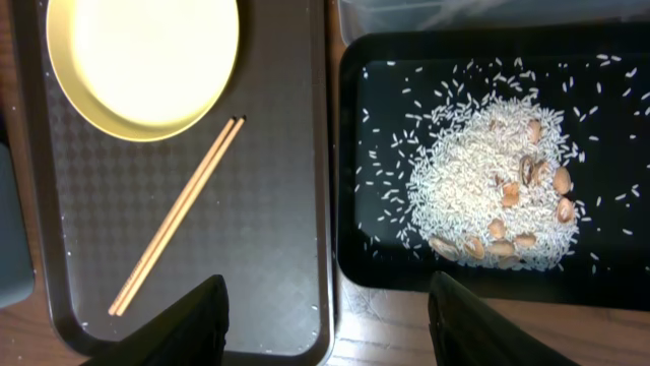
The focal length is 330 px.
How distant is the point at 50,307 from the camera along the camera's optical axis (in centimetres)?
33.8

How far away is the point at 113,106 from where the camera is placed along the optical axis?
311 mm

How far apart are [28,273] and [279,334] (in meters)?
0.28

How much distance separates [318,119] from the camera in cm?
27.9

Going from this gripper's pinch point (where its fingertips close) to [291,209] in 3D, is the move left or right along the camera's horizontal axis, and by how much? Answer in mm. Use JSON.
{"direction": "left", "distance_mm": 26}

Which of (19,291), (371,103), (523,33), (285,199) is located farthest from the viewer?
(19,291)

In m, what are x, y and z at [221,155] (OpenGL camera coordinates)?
(-0.091, 0.024, -0.300)

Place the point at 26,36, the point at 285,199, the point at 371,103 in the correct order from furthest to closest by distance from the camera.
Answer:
1. the point at 26,36
2. the point at 285,199
3. the point at 371,103

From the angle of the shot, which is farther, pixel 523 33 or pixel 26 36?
pixel 26 36

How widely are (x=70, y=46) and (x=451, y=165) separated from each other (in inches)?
14.15

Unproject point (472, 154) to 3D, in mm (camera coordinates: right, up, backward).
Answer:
(119, 22, -260)

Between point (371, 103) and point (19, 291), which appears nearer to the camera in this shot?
point (371, 103)

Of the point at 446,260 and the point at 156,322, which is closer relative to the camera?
the point at 156,322

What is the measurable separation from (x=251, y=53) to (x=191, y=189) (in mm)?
136

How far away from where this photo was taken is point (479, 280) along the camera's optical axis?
263 mm

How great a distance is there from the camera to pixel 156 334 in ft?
0.20

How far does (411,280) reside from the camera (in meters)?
0.26

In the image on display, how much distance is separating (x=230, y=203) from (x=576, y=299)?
0.930ft

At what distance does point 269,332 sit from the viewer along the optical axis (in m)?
0.31

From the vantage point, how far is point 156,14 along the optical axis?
0.948ft

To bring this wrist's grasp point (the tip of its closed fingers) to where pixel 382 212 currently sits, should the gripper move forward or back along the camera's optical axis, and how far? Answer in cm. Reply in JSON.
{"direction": "forward", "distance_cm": 18.6}

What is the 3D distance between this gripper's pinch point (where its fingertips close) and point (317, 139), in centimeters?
19.9

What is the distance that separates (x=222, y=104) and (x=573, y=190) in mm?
296

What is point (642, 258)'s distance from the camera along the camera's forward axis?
25.0 centimetres

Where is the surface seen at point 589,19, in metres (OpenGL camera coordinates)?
(0.188, 0.113, -0.229)

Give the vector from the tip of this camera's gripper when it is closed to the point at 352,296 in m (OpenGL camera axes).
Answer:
(0.028, -0.069, -0.202)

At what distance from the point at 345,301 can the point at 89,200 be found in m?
0.27
